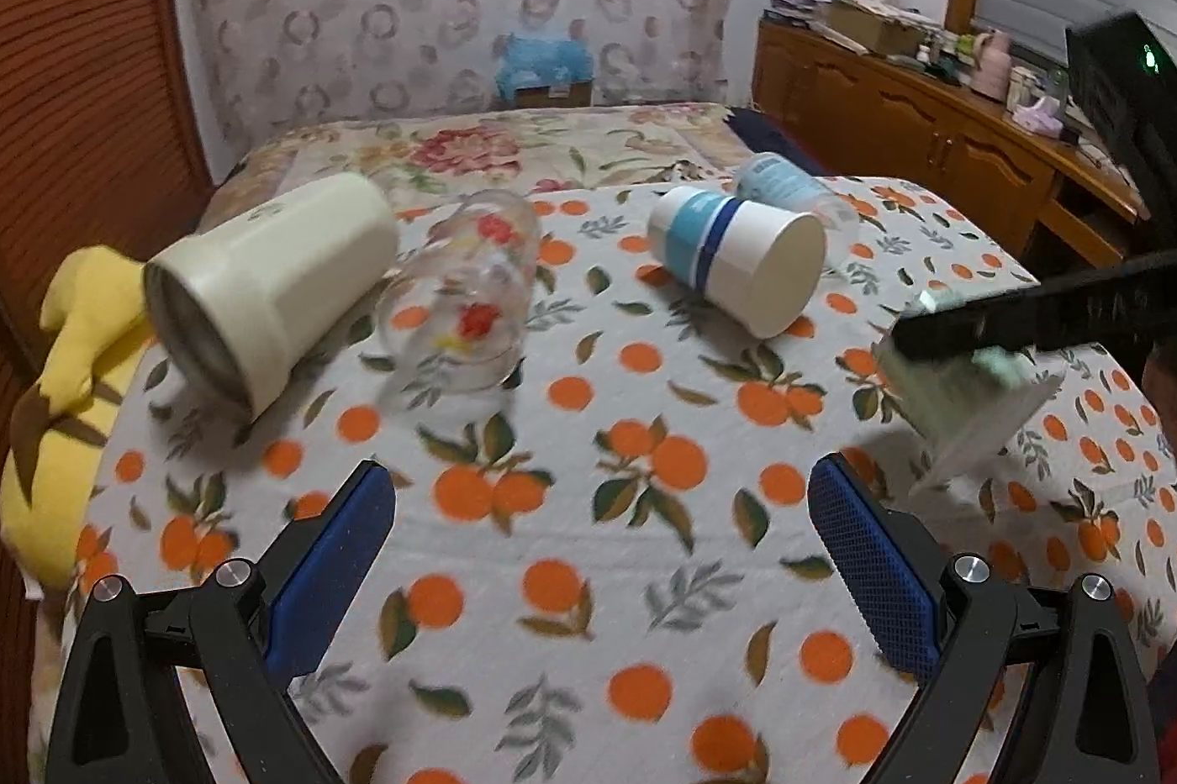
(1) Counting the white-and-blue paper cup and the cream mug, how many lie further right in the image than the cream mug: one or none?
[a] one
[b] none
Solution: [a]
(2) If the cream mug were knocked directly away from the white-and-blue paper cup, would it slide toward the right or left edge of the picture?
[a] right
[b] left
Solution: [b]
